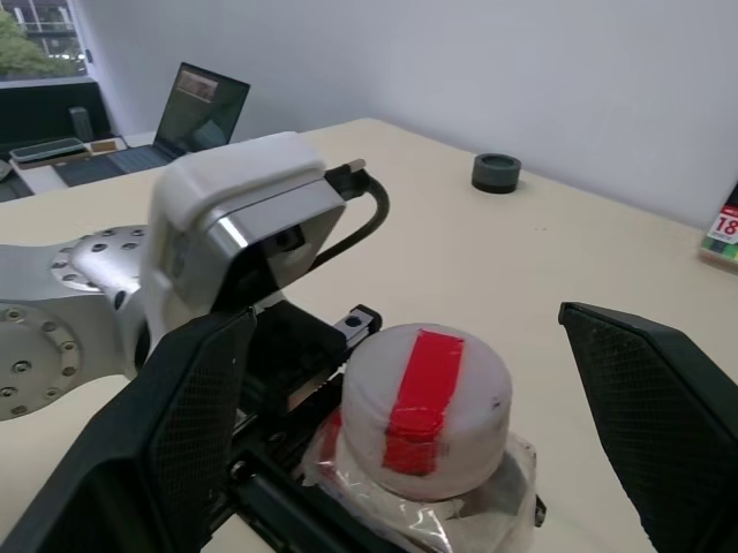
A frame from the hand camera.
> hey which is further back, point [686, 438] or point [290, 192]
point [290, 192]
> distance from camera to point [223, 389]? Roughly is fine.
8 cm
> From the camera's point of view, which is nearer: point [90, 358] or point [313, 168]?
point [313, 168]
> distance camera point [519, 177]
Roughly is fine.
64 cm
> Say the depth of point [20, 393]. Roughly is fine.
18 cm
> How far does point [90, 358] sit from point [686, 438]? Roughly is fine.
21 cm
